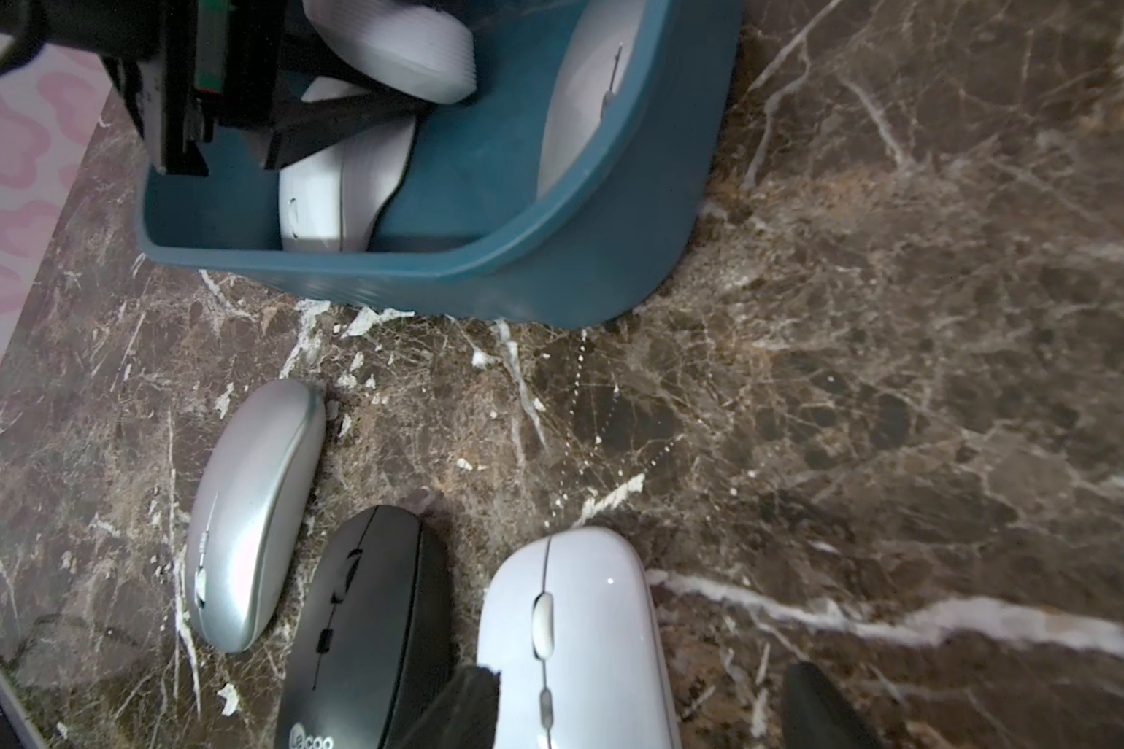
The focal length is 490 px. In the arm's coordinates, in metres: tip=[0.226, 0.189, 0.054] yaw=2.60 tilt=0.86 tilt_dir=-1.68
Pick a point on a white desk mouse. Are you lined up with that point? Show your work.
White desk mouse: pixel (579, 697)
Spot straight below the gripper: (706, 661)
Gap right in the picture ≈ -0.026 m
Gap up in the picture ≈ -0.006 m
Picture right, in the arm's axes = (cos(yaw), sin(yaw)) = (cos(2.60), sin(2.60)) = (-0.857, 0.516)
Picture up, in the arm's axes = (-sin(yaw), cos(yaw)) = (-0.516, -0.857)
Move = gap right × picture right + gap up × picture up = -0.026 × (-0.857, 0.516) + (-0.006) × (-0.516, -0.857) = (0.025, -0.008) m
Target = tip + move = (0.226, 0.189) + (0.025, -0.008) = (0.251, 0.181) m
Distance to move = √(0.025² + (-0.008)²) = 0.026 m
Lined up (within 0.02 m)? 0.026 ≥ 0.02, so no
